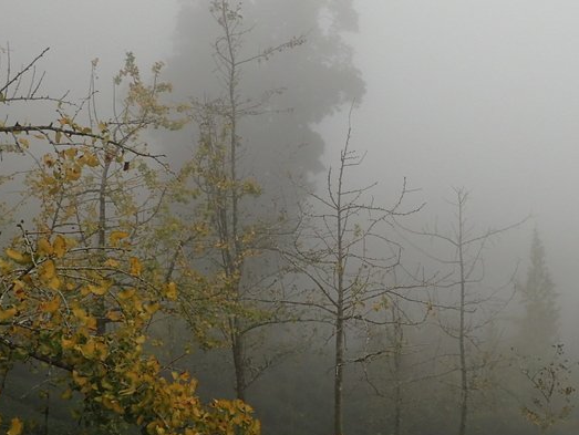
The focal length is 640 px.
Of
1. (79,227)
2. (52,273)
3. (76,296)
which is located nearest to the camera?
(52,273)

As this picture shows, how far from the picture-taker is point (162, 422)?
10.5 ft

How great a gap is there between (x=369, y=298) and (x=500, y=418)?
71.5 ft

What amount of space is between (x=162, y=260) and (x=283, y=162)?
19.3 metres

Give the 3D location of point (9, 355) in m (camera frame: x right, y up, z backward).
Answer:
(-1.32, -0.67, -3.21)

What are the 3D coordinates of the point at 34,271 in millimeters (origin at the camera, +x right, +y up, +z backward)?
(-1219, -273, -3279)

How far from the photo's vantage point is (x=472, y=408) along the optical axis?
26.0 metres

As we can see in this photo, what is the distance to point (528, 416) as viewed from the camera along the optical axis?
47.9 feet

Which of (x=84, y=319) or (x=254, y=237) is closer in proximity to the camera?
(x=84, y=319)

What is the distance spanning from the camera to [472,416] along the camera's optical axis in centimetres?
2720

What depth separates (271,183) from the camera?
33.5 meters

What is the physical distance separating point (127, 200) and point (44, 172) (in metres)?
1.56

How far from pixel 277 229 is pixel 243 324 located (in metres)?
3.63

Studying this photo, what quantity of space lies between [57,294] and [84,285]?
150 mm

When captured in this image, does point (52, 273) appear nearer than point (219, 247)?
Yes

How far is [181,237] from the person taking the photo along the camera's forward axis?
13492mm

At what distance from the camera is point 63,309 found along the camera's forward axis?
3445 mm

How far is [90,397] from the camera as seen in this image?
3.20 meters

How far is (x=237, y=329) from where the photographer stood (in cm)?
1296

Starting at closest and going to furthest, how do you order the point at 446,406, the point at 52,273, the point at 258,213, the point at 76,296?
the point at 52,273 → the point at 76,296 → the point at 446,406 → the point at 258,213

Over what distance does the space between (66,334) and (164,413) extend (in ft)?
1.95

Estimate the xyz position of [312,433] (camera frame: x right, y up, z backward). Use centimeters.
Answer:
(97, -879, -2558)

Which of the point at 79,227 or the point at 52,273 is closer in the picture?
the point at 52,273
